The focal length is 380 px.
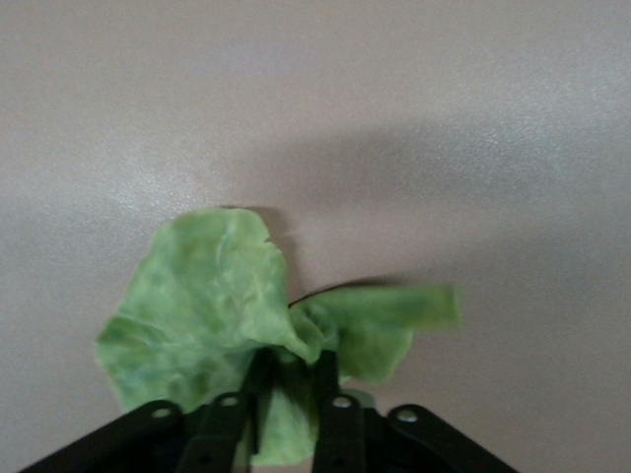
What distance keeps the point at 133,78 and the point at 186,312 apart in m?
0.09

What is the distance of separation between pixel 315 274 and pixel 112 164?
9.2 centimetres

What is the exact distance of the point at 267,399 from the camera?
0.478ft

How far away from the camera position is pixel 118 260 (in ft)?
0.51

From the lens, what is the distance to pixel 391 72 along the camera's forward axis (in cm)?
14.9

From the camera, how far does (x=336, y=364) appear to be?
149 millimetres

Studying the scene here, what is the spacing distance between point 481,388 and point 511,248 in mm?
64

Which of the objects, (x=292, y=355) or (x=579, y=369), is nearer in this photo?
(x=292, y=355)

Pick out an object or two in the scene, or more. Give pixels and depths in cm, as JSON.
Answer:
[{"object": "lettuce", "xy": [218, 305], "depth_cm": 14.1}]

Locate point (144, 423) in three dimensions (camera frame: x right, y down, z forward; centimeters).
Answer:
(-4.8, 5.1, 10.5)

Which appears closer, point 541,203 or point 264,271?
point 264,271

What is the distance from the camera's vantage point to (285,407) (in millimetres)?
144

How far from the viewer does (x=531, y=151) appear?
0.511ft

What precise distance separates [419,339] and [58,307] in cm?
15.3

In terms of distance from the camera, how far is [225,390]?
14.6 cm

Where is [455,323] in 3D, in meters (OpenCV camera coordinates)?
(0.059, 0.036, 0.165)

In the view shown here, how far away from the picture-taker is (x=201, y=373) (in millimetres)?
146
